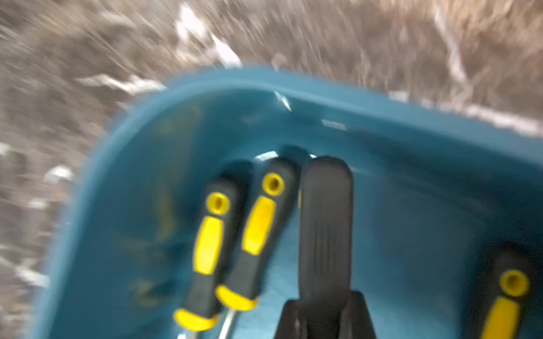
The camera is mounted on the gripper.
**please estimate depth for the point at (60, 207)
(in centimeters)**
Approximately 18.7 cm.

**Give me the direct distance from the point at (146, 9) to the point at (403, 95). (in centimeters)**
It's about 14.1 cm.

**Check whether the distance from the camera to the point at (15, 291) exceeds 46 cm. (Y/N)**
N.

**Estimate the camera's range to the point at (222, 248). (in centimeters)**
That's 14.2 cm.

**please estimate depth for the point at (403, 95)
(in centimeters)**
Roughly 13.6 cm from the viewpoint.

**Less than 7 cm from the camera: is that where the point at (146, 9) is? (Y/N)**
N.

